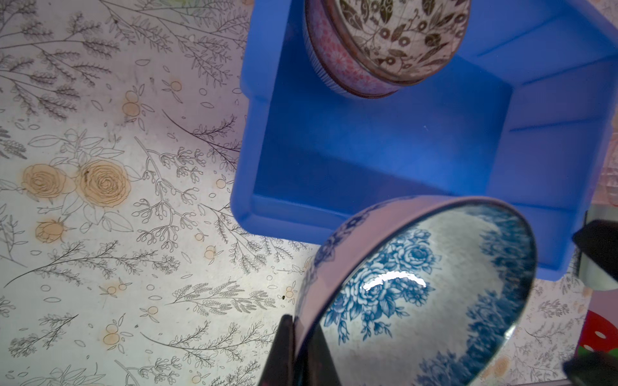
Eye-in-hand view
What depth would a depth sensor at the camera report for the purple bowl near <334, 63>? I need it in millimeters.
156
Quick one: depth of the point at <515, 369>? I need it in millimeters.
410
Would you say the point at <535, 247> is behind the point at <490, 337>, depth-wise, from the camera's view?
no
